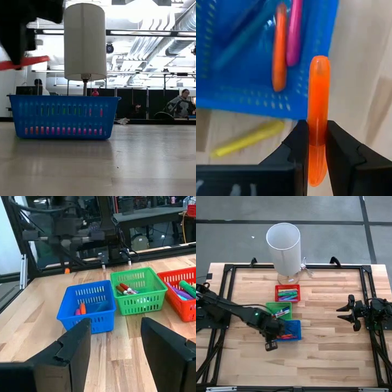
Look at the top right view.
<question>The yellow marker at (248, 137) — how wide is it in reality, in centimetres?</question>
<answer>1.5</answer>
<question>Using depth, how far is the yellow marker at (248, 137) from the orange marker at (317, 114), in centimetres?</question>
<answer>12.4</answer>
<question>Estimate depth: the yellow marker at (248, 137). [centimetres]</question>
<answer>19.4</answer>
<question>What would the yellow marker at (248, 137) measure tip to tip, in centimetres?</question>
<answer>8.8</answer>
<question>Let me know the depth of the orange marker at (317, 114). [centimetres]</question>
<answer>9.5</answer>
